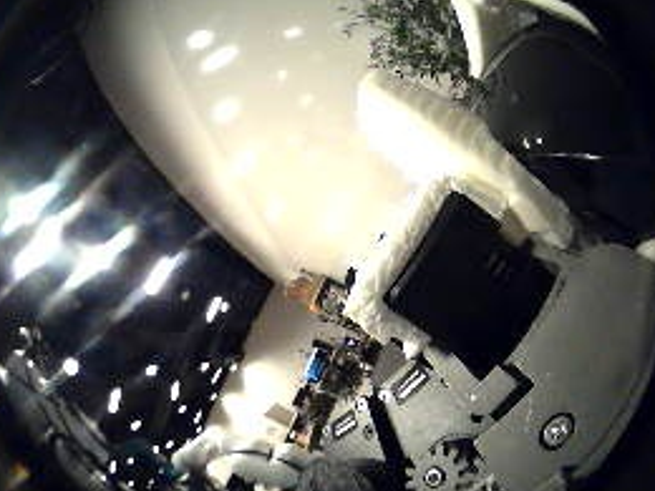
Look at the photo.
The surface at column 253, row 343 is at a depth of 5.670 m.
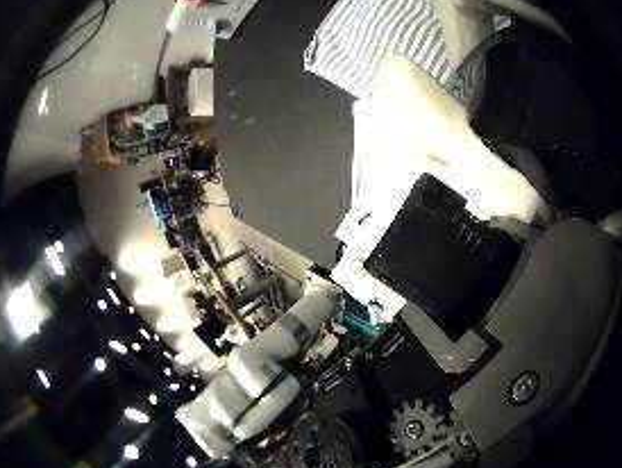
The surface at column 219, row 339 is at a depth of 1.425 m.
